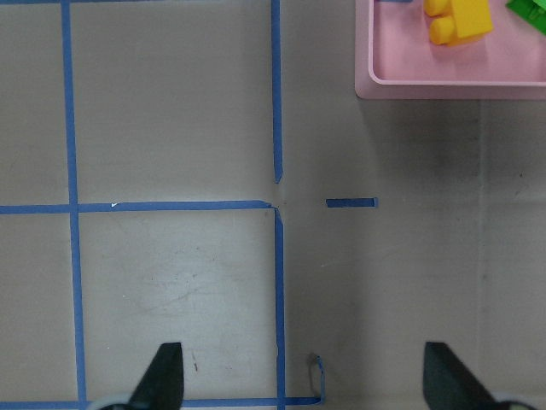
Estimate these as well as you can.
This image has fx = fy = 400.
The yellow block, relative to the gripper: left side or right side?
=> right
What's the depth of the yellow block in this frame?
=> 41.7cm
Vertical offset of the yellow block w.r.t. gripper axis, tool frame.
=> up by 22.3cm
